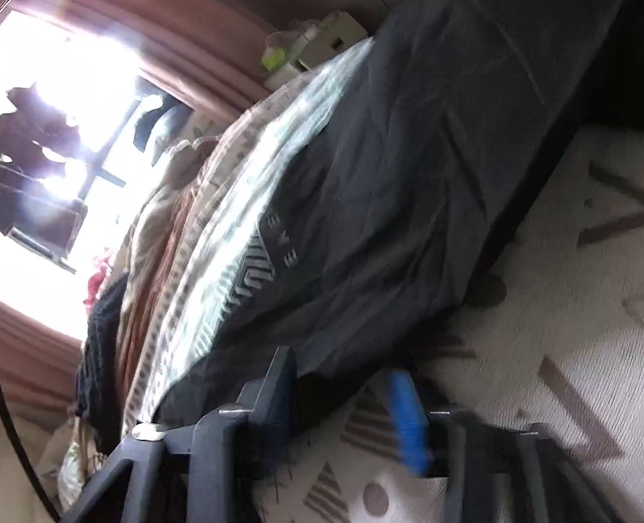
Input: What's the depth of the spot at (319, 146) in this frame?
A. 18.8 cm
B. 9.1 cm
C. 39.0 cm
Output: A. 18.8 cm
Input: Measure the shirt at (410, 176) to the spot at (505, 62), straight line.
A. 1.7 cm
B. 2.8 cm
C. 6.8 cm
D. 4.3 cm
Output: C. 6.8 cm
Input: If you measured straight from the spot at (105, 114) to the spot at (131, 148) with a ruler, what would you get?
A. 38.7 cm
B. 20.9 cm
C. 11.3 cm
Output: A. 38.7 cm
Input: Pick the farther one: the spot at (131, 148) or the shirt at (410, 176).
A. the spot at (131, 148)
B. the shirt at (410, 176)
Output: A. the spot at (131, 148)
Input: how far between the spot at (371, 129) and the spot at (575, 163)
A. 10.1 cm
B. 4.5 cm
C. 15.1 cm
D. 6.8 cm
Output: A. 10.1 cm
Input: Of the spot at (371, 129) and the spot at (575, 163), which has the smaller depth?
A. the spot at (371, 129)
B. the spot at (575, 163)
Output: B. the spot at (575, 163)
